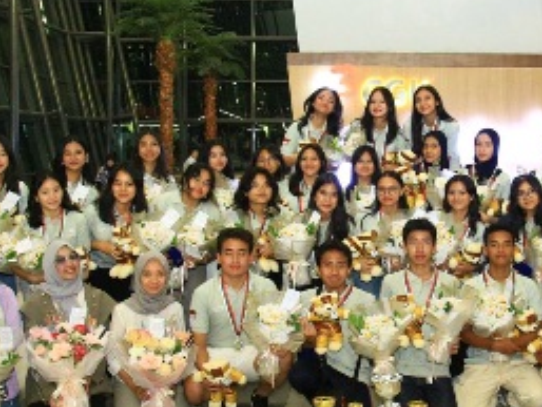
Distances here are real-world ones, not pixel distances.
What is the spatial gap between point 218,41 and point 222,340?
48.8 feet

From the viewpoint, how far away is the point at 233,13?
21.2 metres

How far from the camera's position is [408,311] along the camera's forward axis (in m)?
4.57

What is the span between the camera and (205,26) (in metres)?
20.1

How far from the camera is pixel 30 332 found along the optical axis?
476 cm

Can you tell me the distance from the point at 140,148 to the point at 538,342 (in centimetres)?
357

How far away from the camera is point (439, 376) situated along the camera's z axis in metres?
4.94

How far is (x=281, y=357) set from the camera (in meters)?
4.86

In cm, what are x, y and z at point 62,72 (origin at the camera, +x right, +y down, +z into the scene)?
(-479, -303, 2070)

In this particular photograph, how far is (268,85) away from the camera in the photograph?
21202 millimetres

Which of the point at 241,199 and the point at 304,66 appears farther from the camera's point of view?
the point at 304,66

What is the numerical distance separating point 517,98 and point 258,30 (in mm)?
11532

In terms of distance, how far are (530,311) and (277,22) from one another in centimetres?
1731

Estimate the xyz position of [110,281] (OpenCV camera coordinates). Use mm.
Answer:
(-1129, 556, 6312)

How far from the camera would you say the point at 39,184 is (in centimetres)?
613

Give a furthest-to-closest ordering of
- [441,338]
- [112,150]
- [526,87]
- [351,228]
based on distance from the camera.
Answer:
1. [112,150]
2. [526,87]
3. [351,228]
4. [441,338]

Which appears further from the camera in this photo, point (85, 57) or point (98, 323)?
point (85, 57)

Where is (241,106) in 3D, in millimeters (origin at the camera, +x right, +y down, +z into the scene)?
(-688, -2350, 21258)

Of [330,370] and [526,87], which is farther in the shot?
[526,87]

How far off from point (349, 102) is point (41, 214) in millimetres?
5227

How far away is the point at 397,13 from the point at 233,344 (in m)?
6.64

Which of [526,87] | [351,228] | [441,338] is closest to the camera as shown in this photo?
[441,338]

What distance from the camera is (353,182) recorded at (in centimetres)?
693
